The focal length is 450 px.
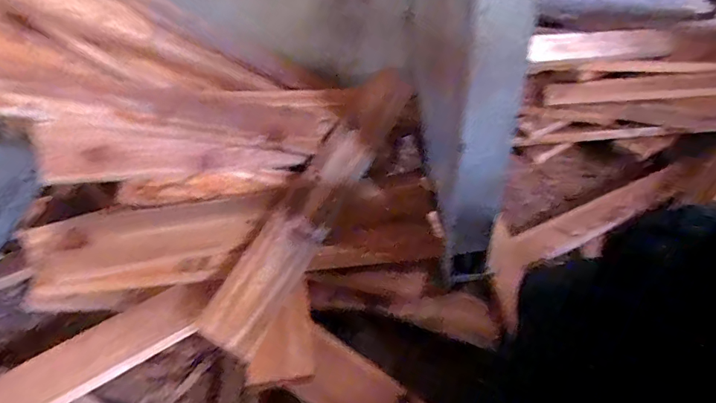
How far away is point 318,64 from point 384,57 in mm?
115

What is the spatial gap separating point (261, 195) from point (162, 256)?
0.472 feet

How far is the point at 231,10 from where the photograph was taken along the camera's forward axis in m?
0.740

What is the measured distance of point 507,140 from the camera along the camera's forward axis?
99.0 centimetres

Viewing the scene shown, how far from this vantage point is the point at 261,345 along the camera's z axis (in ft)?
1.679

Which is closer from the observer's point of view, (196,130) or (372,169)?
(196,130)

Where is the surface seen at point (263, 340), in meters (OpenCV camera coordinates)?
(-0.108, 0.160, 0.516)

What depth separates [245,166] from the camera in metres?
0.628

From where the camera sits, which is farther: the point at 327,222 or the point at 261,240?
the point at 327,222

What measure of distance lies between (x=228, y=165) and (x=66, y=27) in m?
0.271

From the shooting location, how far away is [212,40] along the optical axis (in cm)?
70.4

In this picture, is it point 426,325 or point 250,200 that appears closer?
point 250,200

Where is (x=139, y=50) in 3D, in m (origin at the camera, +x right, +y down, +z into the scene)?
(-0.302, -0.208, 0.623)

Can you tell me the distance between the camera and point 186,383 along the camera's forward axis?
0.636m

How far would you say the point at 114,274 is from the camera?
1.717 ft

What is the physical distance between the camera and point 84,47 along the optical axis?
23.90 inches

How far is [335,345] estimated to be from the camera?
1.898 ft

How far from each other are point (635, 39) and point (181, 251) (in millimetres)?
1041

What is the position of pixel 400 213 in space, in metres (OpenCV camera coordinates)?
(0.064, 0.019, 0.687)

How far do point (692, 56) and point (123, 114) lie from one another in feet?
4.174

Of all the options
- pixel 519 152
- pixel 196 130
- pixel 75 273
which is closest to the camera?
pixel 75 273

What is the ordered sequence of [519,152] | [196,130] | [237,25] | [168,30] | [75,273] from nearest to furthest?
[75,273]
[196,130]
[168,30]
[237,25]
[519,152]

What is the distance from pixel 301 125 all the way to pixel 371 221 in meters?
0.172
